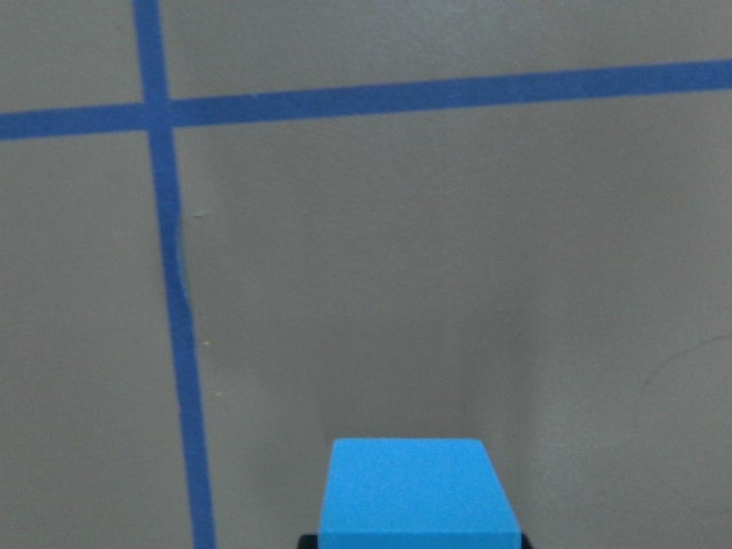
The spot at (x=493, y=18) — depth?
Looking through the camera, the spot at (x=493, y=18) is about 188 mm away.

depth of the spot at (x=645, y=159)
In camera coordinates, the spot at (x=645, y=159) has a depth of 190 mm.

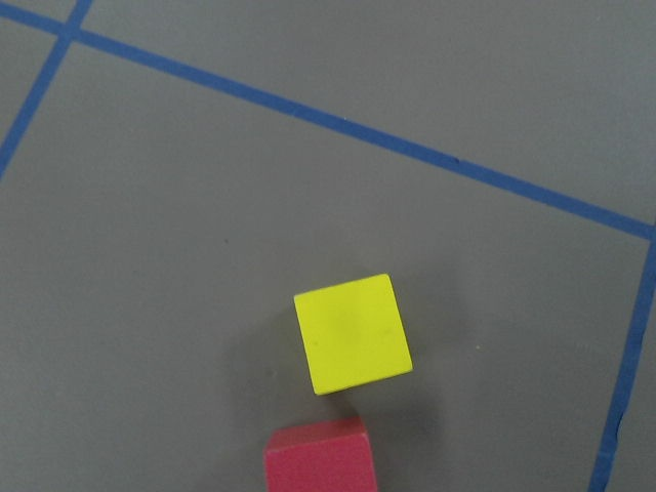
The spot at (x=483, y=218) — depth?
Looking through the camera, the spot at (x=483, y=218) is about 240 mm away.

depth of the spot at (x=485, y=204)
In camera coordinates, the spot at (x=485, y=204) has a depth of 241 mm.

